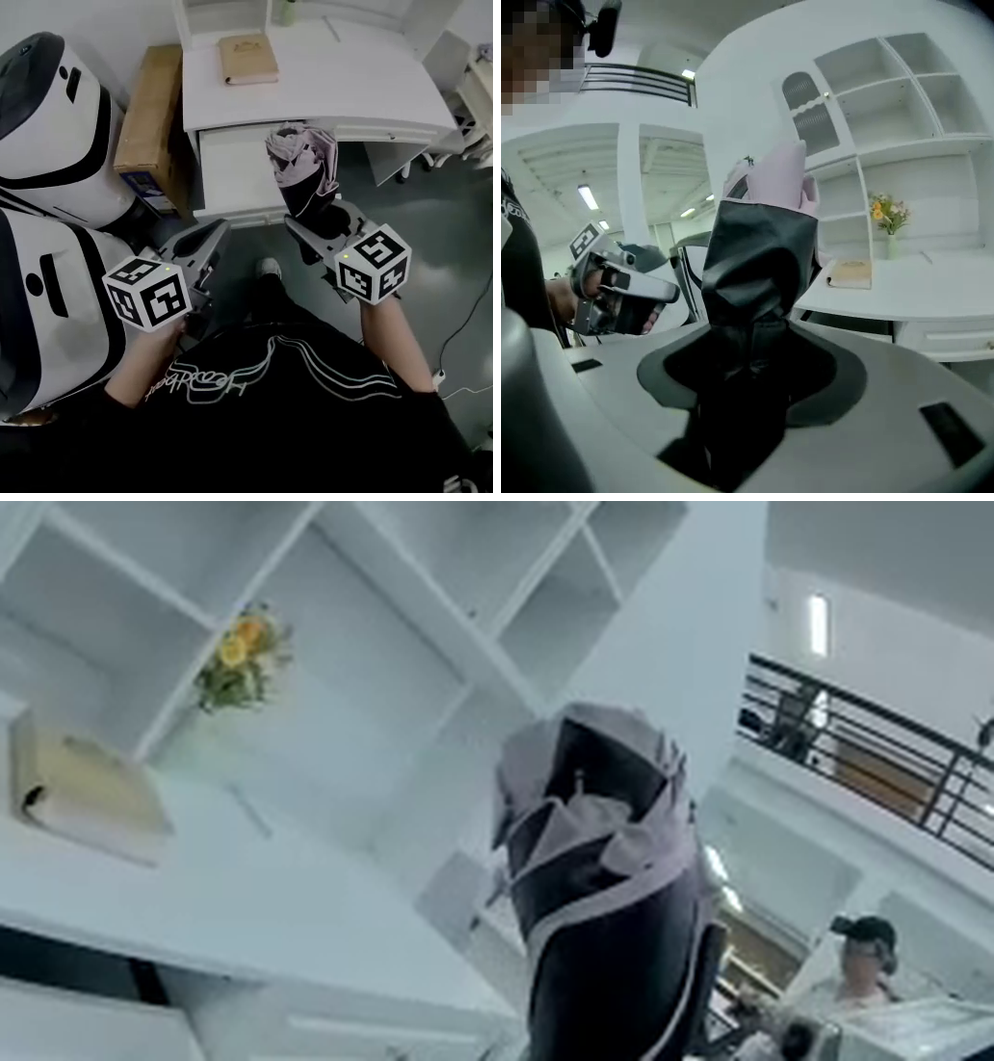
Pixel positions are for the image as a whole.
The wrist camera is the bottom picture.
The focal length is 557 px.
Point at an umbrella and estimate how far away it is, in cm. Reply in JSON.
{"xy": [606, 921], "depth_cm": 19.9}
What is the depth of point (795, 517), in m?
4.048
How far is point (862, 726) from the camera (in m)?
4.210
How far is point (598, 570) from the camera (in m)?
1.201
